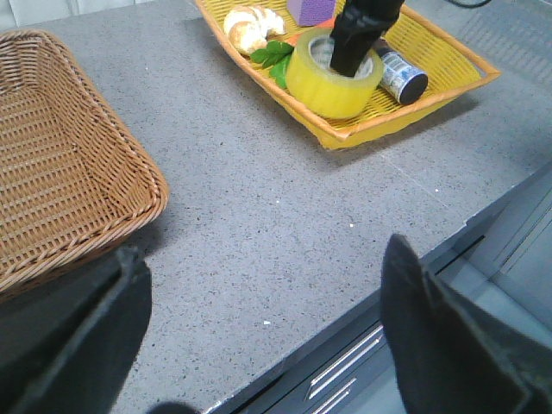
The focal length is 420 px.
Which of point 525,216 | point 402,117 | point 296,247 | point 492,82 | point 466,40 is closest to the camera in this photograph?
point 296,247

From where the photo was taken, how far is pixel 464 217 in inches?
17.80

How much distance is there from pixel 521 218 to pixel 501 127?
619mm

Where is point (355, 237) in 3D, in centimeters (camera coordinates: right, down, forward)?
(7.9, 5.0, 42.2)

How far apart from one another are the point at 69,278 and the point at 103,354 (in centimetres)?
31.6

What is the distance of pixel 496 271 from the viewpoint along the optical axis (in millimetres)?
1229

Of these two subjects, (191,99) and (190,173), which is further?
(191,99)

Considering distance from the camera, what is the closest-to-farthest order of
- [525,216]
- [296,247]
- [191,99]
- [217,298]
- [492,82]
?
1. [217,298]
2. [296,247]
3. [191,99]
4. [492,82]
5. [525,216]

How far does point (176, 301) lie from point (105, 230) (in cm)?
8.6

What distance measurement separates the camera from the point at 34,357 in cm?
6.6

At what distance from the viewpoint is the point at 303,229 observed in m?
0.422

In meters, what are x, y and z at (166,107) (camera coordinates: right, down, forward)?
(-0.140, -0.103, 0.542)

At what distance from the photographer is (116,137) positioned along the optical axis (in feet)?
1.296

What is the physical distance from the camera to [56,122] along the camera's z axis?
48.6 centimetres

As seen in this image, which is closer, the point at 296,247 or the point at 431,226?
the point at 296,247

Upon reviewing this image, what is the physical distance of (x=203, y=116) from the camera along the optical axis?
53.4 cm

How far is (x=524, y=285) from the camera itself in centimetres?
117.6

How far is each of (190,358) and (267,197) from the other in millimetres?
181

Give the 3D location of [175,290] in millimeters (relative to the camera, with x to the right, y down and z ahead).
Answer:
(-87, 88, 365)

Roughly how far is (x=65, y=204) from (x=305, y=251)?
0.229m

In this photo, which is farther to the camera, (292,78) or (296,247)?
(292,78)

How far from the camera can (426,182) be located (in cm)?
48.5

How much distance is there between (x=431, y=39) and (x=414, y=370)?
2.007ft
